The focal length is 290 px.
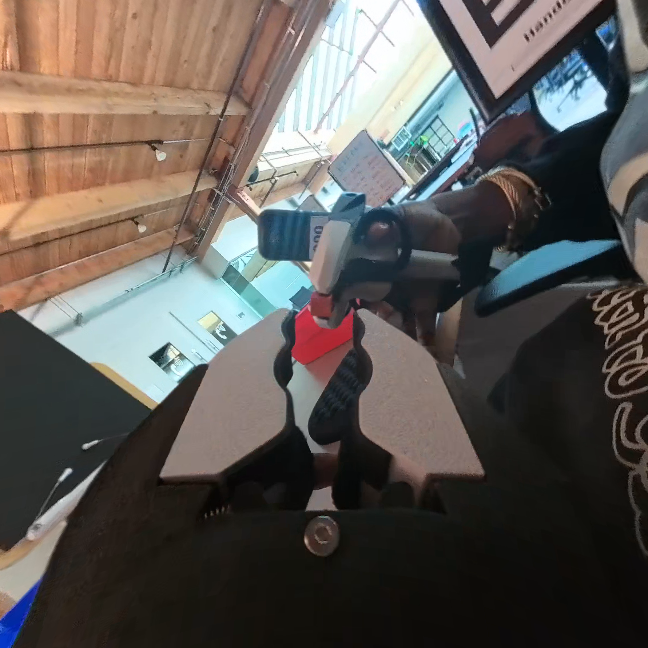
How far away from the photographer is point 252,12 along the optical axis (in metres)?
3.329

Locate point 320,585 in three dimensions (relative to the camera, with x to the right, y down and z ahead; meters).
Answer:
(-0.001, 0.039, 0.042)

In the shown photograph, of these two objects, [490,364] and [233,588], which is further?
[490,364]

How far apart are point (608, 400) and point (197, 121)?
4978 mm

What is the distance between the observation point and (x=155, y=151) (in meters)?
3.517

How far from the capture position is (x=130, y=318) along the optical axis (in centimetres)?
484.2

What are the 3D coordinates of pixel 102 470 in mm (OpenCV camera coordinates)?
(-48, 32, 63)

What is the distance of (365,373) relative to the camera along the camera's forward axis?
0.098 meters

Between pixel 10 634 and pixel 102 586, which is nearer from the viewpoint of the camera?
pixel 102 586

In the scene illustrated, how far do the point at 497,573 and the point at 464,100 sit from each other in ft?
19.850

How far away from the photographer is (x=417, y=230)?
0.218 m

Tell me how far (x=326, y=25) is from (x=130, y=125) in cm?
247.5

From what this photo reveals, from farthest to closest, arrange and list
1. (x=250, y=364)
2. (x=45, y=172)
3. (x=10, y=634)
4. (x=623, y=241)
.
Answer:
(x=45, y=172), (x=10, y=634), (x=623, y=241), (x=250, y=364)

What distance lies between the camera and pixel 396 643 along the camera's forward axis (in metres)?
0.037

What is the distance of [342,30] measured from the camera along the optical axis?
14.806ft

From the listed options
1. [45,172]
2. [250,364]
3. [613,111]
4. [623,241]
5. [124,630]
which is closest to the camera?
[124,630]

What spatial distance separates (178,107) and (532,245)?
13.242 ft

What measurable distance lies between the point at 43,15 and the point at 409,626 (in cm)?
353.4

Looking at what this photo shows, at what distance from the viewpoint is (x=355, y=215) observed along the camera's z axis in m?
0.186

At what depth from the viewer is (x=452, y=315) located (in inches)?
13.64

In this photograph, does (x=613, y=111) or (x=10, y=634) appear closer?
(x=613, y=111)

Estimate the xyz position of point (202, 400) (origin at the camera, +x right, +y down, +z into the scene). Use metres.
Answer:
(-0.033, 0.021, 0.079)
